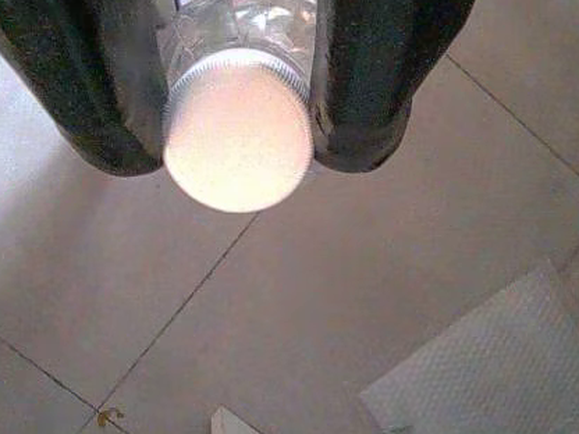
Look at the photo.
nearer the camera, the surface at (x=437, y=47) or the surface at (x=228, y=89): the surface at (x=437, y=47)
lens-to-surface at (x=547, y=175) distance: 72 cm
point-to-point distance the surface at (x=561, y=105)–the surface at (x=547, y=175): 9 cm
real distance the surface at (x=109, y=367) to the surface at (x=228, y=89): 62 cm
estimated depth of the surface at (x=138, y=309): 65 cm
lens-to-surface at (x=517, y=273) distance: 72 cm
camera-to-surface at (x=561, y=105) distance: 72 cm
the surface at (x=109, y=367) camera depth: 65 cm
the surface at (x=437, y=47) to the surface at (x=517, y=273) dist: 71 cm
